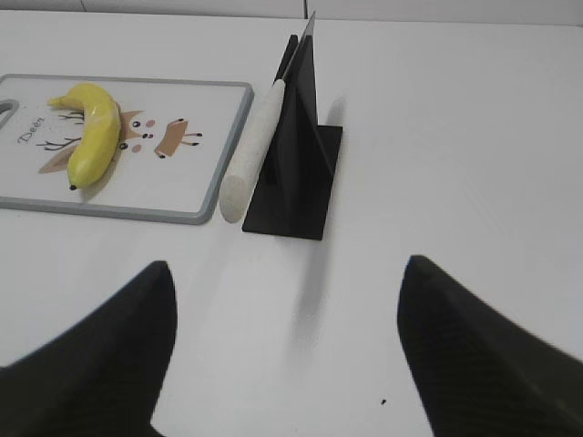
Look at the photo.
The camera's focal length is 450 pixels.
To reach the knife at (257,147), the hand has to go left.
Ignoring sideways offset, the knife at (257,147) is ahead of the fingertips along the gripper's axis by nineteen centimetres.
